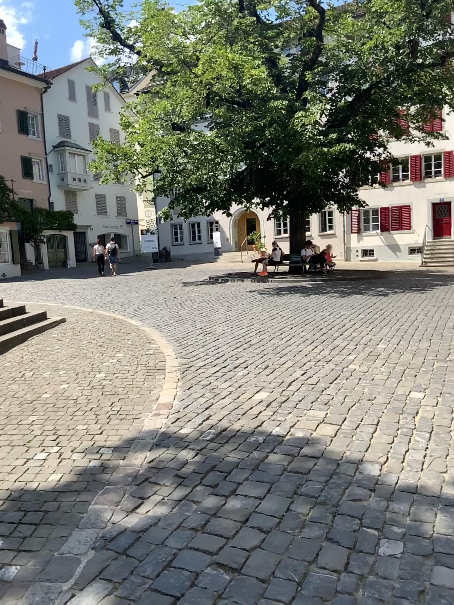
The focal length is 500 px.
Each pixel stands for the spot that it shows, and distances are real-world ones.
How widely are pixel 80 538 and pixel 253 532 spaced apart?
90 centimetres

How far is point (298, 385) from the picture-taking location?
4867 millimetres

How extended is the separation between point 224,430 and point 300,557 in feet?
5.37

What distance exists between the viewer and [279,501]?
284cm

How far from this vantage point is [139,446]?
369 cm

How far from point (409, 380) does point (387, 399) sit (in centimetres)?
54

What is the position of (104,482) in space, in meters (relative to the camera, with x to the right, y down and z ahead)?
(-0.79, 1.15, 3.19)

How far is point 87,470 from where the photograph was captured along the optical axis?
11.0 ft

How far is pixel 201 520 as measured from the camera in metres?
2.70

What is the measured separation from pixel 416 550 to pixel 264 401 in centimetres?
222

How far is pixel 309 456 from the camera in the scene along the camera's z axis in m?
3.41

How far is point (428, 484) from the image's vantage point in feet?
9.72

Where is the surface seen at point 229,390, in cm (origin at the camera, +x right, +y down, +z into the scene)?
(1, 86, 483)

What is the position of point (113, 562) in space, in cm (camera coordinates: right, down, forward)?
(-55, 125, 241)

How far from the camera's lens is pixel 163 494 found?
301cm

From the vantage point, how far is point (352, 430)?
3.82 meters
